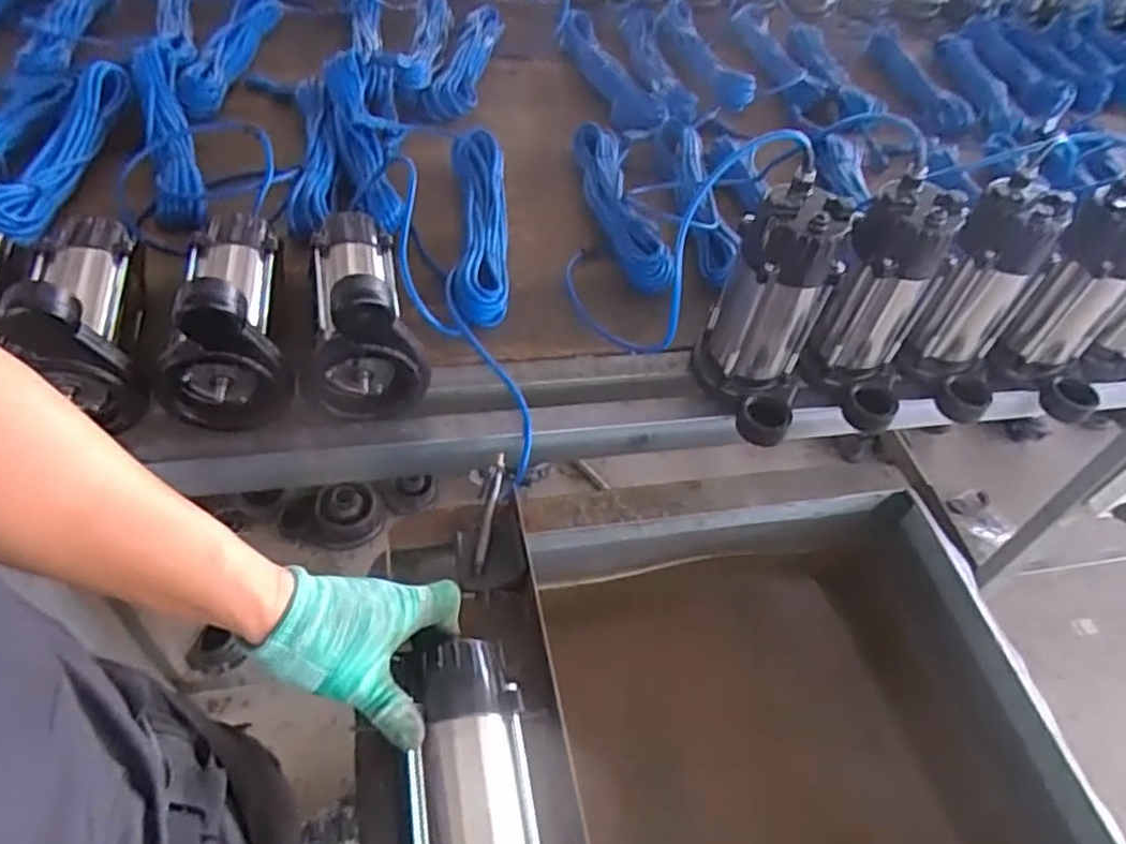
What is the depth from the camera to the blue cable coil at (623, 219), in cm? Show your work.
Opposite edges: (581, 124), (659, 295)
Physical size across the line of sight ≈ 26.0 cm
Apparent size = √((659 - 581)² + (295 - 124)²) = 188 px
Focal length ≈ 740 px
Depth = focal length · physical size / apparent size = 740 · 26.0 / 188 = 102.3 cm
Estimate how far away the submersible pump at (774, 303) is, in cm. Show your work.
Opposite edges: (823, 189), (738, 435)
Physical size across the line of sight ≈ 26.6 cm
Apparent size = √((823 - 738)² + (435 - 189)²) = 260 px
Depth = focal length · physical size / apparent size = 740 · 26.6 / 260 = 75.7 cm
